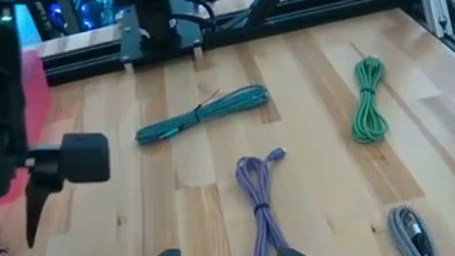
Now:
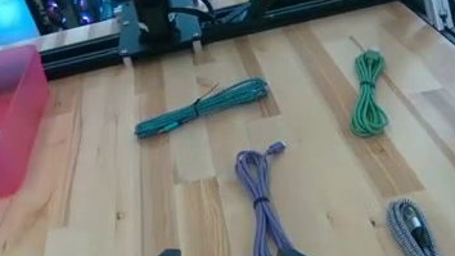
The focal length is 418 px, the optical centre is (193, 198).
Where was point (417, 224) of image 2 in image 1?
[417, 230]
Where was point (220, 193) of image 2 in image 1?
[221, 199]
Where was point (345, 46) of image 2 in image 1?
[345, 53]
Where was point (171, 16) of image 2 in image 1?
[172, 22]
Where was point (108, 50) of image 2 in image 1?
[109, 56]
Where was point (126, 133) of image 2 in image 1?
[127, 138]
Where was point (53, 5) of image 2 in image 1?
[55, 11]
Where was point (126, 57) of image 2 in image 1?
[127, 63]
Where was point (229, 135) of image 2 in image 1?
[230, 141]
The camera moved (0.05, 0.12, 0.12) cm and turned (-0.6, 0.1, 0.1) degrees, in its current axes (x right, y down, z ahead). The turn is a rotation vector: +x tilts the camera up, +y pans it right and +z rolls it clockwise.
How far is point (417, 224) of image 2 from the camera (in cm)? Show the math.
In image 1: (417, 230)
Lens distortion: small
Without the rotation = (417, 230) rotated by (0.6, -0.1, -0.1) degrees = (416, 225)
Parallax in x = 416 - 417 = -1 px, too small to triangulate
Depth: about 32.2 cm
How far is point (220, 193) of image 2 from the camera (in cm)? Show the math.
In image 1: (221, 199)
Lens distortion: small
Without the rotation = (221, 199) rotated by (0.6, -0.1, -0.1) degrees = (220, 195)
Parallax in y = 195 - 193 = 2 px, too small to triangulate
Depth: about 40.9 cm
